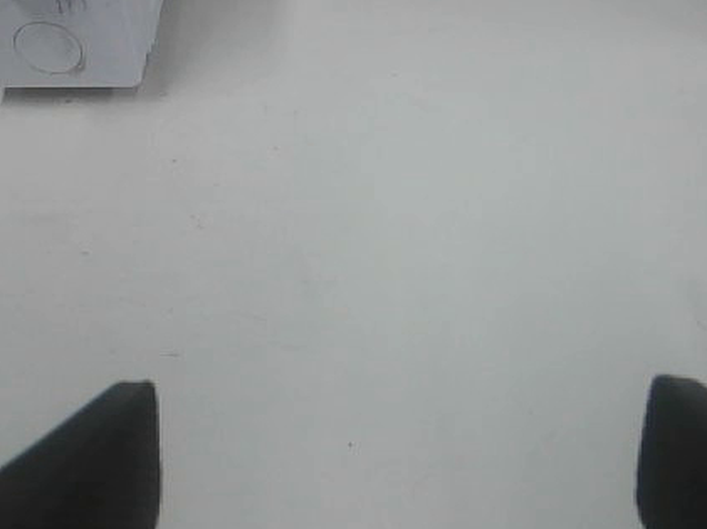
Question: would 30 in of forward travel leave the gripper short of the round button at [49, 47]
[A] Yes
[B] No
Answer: [B]

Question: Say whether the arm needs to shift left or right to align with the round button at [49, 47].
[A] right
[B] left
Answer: [B]

